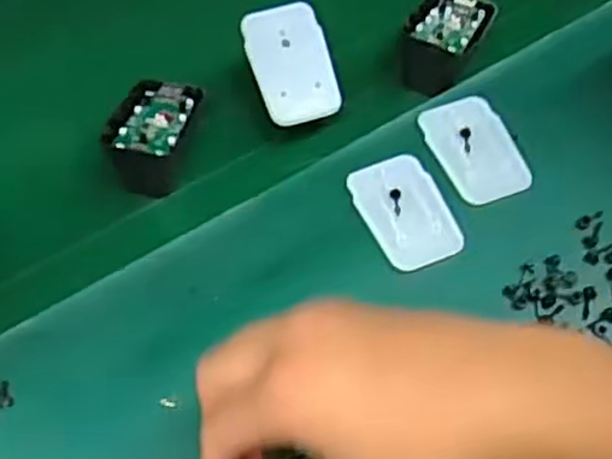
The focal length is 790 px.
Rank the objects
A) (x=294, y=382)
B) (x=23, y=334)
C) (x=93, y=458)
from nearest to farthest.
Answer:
(x=294, y=382)
(x=93, y=458)
(x=23, y=334)

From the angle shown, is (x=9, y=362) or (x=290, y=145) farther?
(x=290, y=145)

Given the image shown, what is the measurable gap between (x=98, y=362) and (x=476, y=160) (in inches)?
9.35

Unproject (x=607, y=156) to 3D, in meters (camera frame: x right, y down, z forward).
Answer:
(0.183, -0.044, 0.489)

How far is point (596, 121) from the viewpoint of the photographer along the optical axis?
1.654 feet

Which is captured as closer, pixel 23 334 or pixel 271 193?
pixel 23 334

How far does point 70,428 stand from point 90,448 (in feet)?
0.050

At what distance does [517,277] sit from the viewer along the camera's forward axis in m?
0.424

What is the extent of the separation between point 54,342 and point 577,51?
374 mm

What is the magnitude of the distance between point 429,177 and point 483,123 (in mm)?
51

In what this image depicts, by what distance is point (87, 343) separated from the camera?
1.321 feet

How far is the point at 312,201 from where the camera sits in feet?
1.453

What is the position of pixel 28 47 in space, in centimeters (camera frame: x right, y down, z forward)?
(-18.5, -12.0, 54.0)

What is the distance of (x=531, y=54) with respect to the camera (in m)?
0.546

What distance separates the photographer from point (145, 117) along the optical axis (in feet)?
1.494

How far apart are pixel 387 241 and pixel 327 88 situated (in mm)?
102

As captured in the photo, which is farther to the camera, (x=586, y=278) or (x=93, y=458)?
(x=586, y=278)

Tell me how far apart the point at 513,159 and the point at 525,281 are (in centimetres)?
7.5

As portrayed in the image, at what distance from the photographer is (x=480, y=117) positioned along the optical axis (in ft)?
1.565

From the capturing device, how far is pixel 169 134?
447 mm

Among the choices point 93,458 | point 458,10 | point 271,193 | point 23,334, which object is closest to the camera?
point 93,458

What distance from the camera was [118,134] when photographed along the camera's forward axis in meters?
0.443

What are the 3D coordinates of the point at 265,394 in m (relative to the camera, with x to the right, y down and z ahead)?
(-0.014, 0.058, 0.277)
